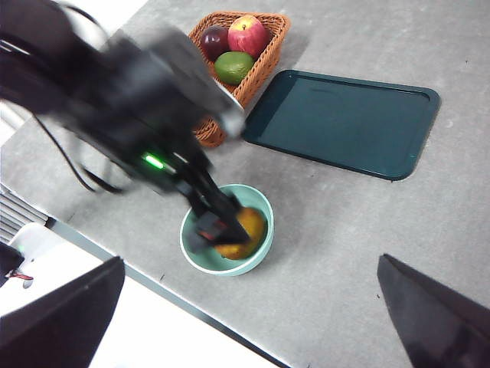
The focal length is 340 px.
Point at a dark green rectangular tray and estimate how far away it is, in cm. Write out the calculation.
Pixel: (344, 123)
Edge pixels: (261, 96), (426, 139)
Apparent size = sqrt((426 - 261)^2 + (139 - 96)^2) = 171 px
Physical size: about 27.0 cm
Distance = focal length * physical size / apparent size = 340 * 27.0 / 171 = 53.7 cm
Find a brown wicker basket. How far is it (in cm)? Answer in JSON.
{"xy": [253, 76], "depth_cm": 54.9}
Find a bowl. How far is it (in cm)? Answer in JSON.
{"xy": [214, 262], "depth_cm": 42.9}
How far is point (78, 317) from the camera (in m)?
0.095
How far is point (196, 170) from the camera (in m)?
0.326
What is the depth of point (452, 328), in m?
0.083
